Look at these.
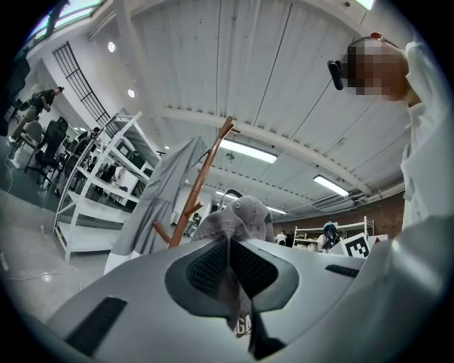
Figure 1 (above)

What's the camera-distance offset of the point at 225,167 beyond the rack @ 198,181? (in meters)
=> 3.13
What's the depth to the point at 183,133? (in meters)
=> 2.61
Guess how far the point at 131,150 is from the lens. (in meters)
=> 1.25
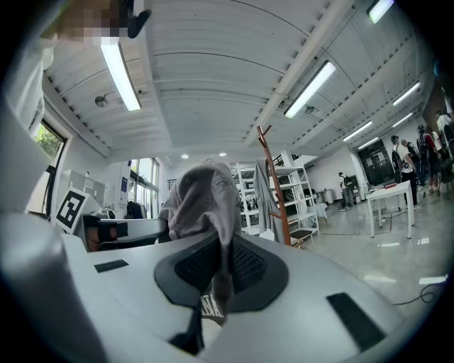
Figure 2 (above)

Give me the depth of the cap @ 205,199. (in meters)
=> 0.12
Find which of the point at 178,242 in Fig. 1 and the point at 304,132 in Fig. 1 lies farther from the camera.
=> point at 304,132 in Fig. 1
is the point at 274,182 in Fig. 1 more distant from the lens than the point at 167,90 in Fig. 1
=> yes
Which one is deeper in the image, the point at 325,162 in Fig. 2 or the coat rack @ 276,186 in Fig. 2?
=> point at 325,162 in Fig. 2
